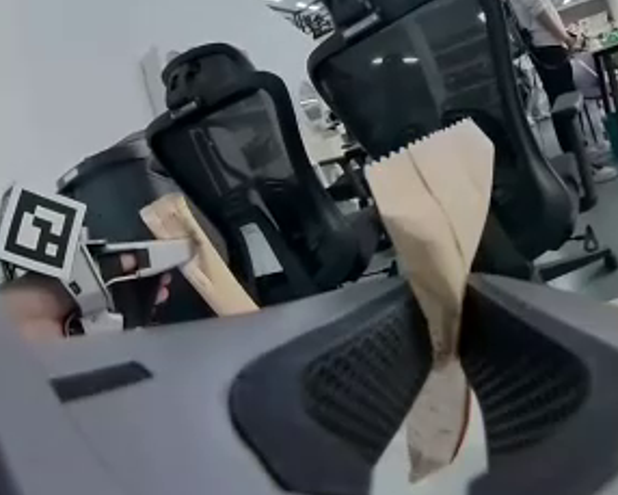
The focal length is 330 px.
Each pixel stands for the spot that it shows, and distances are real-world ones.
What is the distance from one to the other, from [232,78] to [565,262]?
1.117 metres

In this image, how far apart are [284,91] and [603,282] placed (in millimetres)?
1151

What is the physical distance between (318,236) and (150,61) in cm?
229.9

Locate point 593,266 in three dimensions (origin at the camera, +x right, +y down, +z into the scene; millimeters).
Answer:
(969, 155, 914)

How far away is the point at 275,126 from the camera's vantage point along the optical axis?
847 millimetres

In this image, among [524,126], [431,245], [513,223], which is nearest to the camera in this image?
[431,245]

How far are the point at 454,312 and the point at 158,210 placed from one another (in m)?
0.348

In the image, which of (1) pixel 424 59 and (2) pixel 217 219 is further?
(2) pixel 217 219

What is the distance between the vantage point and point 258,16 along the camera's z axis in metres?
3.362

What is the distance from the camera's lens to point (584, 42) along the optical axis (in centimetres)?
110.9

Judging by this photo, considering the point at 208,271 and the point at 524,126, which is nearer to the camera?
the point at 208,271

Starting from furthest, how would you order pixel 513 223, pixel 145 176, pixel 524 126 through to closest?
1. pixel 145 176
2. pixel 513 223
3. pixel 524 126

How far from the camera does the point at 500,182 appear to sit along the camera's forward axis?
645mm

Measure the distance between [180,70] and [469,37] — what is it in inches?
29.54

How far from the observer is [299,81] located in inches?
143.35

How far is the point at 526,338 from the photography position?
75 mm

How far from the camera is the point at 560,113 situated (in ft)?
1.904

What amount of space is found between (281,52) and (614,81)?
351.9 centimetres

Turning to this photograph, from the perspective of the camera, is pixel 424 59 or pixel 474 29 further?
pixel 424 59

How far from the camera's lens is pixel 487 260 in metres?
0.661

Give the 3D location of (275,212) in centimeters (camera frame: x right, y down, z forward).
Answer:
(-10.0, -9.9, 102.7)

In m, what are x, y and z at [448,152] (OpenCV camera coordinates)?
(0.040, -0.027, 0.089)

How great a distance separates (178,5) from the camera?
259.1 centimetres
